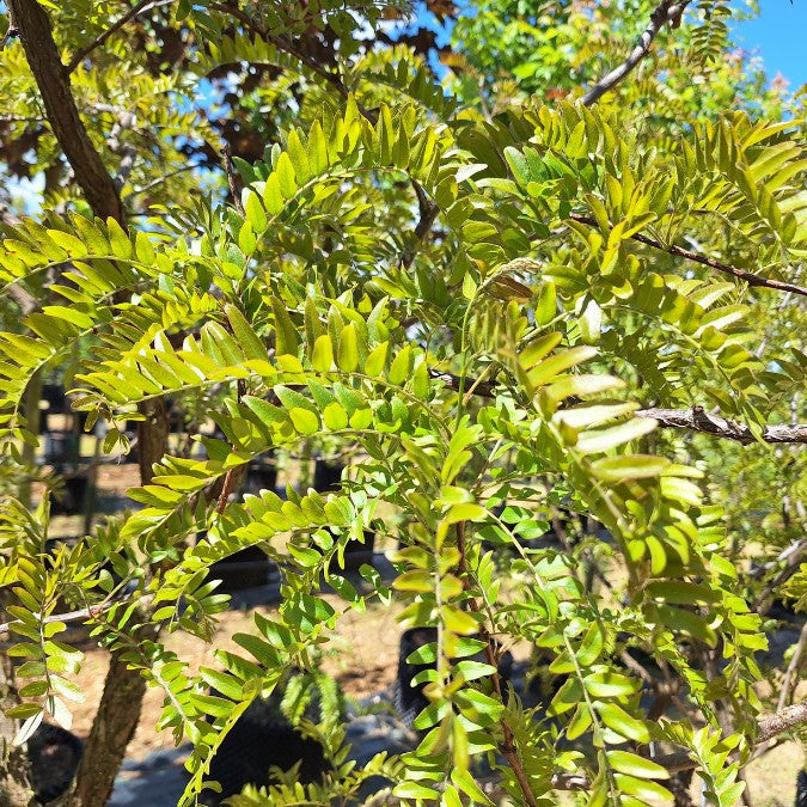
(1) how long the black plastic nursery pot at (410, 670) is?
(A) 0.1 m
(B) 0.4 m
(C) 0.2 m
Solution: (B) 0.4 m
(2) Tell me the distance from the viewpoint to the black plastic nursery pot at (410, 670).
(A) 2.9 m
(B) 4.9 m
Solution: (A) 2.9 m
